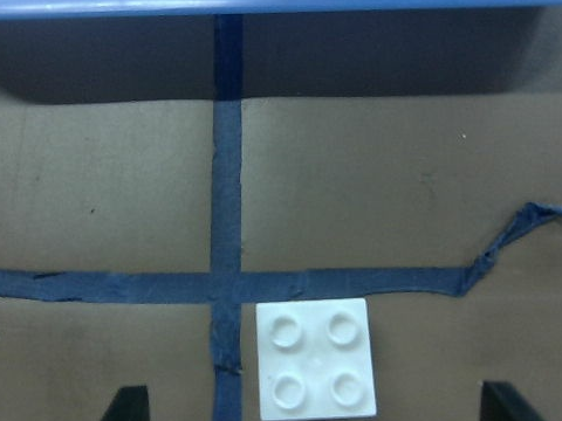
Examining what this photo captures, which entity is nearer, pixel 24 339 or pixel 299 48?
pixel 24 339

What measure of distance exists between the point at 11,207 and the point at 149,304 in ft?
0.195

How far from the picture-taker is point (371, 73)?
0.196 metres

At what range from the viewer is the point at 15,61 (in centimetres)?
19.8

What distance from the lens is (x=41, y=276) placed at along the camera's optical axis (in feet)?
0.589

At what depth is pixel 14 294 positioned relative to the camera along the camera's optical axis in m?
0.178

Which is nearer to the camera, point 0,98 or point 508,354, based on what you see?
point 508,354

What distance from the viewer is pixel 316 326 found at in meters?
0.158

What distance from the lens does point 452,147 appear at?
0.190m

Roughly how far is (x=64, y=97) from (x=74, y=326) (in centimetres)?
8.1

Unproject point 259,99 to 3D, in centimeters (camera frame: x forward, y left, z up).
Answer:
(19.4, 0.8, 4.0)

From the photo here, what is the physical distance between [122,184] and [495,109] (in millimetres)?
133

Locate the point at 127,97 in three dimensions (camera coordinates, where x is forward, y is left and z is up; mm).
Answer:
(194, 55, 41)

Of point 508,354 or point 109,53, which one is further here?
point 109,53

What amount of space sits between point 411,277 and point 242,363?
2.40 inches

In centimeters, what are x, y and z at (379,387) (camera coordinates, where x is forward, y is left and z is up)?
(17.1, -3.1, -5.5)

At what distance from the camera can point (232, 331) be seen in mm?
175

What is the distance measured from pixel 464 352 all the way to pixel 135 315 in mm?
106

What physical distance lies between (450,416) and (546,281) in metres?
0.054

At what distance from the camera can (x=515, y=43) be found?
19.9 cm

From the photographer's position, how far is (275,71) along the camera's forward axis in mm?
196
